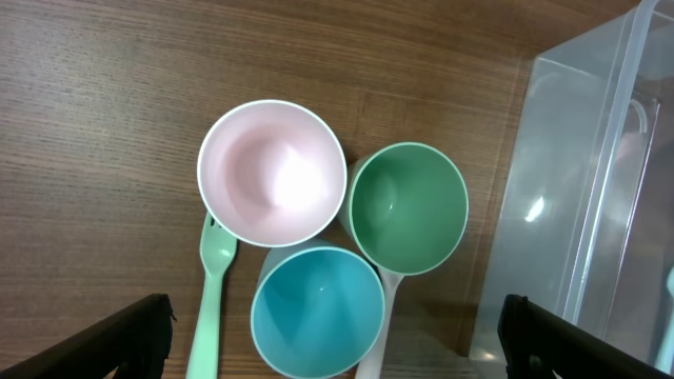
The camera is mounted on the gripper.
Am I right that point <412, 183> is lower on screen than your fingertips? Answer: No.
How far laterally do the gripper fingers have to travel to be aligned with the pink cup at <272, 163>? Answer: Left: 48 mm.
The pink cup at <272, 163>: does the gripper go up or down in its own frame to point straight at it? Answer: Down.
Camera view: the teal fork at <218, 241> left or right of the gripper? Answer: Left.
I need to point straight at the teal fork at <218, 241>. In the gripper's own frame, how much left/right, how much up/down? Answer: Left: 86 mm / down: 69 mm.
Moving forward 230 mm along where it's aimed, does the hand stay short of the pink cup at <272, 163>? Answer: No.
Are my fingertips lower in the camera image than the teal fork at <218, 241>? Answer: Yes.
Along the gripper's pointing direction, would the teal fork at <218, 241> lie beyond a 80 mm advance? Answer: Yes.
